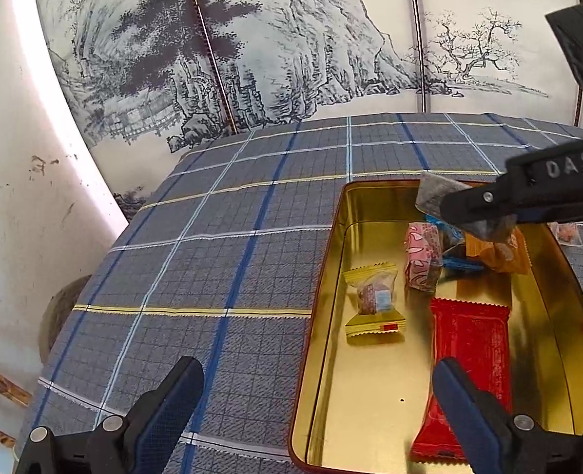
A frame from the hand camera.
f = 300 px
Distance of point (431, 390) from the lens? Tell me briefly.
Relative to the camera, point (431, 390) sits at a depth of 15.4cm.

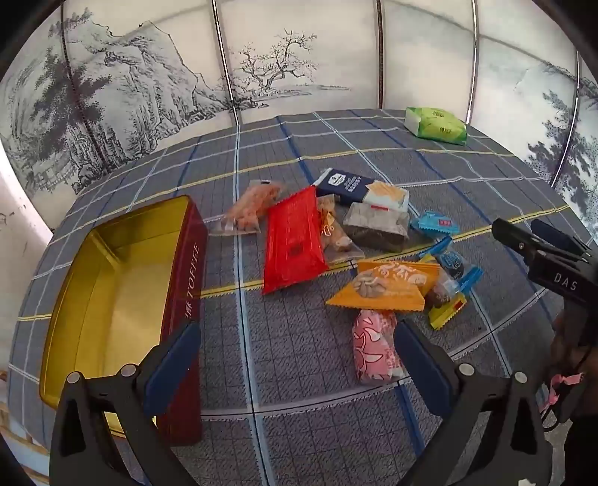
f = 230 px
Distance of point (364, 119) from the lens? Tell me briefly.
Relative to the camera, point (364, 119) sits at a depth of 49.3cm.

